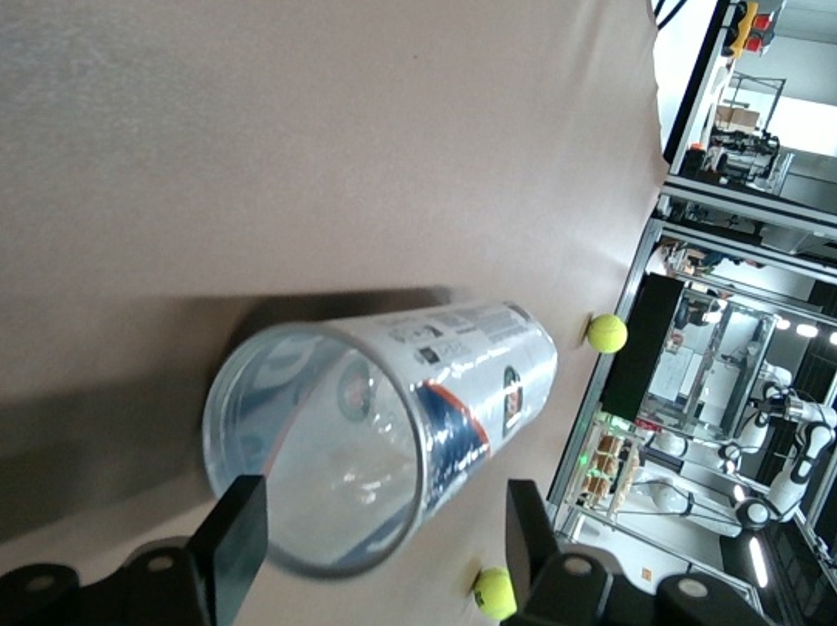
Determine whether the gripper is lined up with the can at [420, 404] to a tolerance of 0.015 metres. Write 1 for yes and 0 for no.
0
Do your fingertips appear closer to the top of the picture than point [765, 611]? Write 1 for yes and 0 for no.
1.
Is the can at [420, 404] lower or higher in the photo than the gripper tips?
In the photo, the can at [420, 404] appears higher than the gripper tips.
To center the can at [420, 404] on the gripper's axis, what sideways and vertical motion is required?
Move 0.9 centimetres to the right and 3.3 centimetres up.
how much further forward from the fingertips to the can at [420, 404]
0.5 centimetres ahead.
